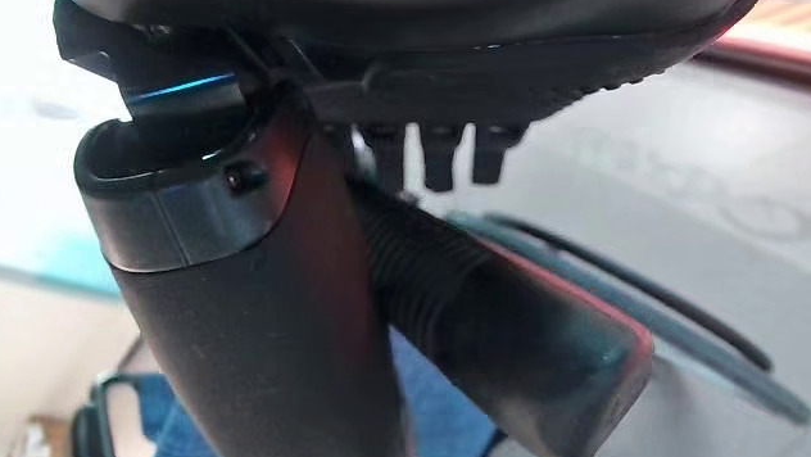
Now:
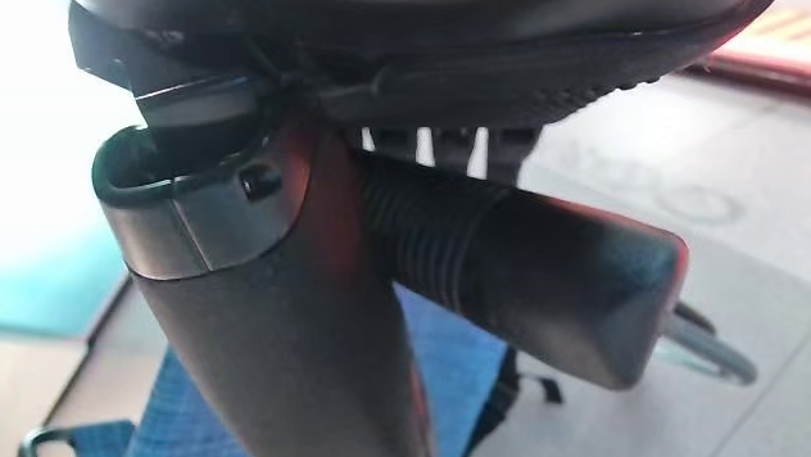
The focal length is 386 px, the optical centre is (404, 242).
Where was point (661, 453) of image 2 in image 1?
out of view
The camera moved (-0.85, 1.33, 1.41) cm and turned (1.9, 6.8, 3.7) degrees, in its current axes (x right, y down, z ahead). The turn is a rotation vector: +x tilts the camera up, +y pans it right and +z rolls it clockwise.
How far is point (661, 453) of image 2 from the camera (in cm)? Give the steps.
In image 1: out of view, so can't triangulate
Estimated depth ~ 53.3 cm
